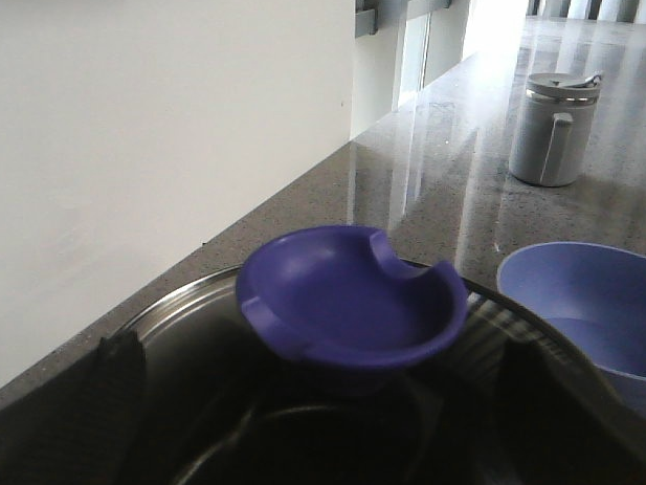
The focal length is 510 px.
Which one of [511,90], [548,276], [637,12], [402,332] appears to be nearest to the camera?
[402,332]

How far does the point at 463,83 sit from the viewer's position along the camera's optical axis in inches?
43.31

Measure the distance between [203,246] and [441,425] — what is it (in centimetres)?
34.0

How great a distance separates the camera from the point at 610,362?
386mm

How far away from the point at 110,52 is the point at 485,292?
0.297m

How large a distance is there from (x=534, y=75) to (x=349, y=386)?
24.85 inches

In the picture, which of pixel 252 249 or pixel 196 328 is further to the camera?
pixel 252 249

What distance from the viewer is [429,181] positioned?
662 millimetres

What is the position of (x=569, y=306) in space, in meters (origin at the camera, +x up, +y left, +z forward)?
(-0.051, -0.196, 0.415)

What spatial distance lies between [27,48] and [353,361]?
0.300 meters

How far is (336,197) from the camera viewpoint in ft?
2.015

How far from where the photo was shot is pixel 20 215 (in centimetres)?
33.1

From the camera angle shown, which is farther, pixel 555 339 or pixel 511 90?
pixel 511 90

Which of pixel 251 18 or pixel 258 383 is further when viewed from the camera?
pixel 251 18

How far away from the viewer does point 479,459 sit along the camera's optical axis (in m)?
0.205

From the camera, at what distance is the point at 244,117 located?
20.46 inches

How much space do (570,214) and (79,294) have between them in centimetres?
51.4

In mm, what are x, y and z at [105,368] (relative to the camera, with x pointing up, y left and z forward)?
(-22, 38, 92)

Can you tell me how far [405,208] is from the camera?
0.596m

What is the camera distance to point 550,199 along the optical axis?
2.051 feet

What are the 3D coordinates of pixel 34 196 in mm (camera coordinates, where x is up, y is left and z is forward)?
(30, 186, 335)

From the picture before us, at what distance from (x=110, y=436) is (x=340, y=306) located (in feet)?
0.236

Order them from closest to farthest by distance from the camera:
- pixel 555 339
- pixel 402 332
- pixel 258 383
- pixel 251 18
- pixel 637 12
pixel 402 332
pixel 555 339
pixel 258 383
pixel 251 18
pixel 637 12
